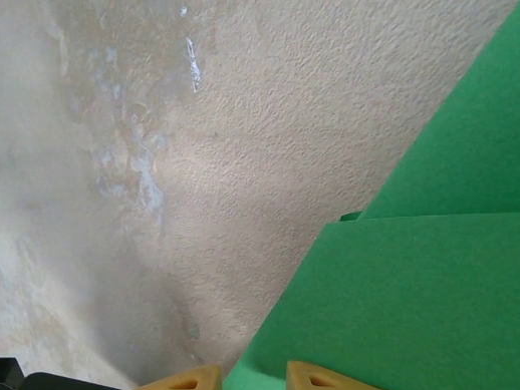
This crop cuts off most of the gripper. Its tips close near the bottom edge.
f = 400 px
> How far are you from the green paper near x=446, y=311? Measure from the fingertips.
5 cm.
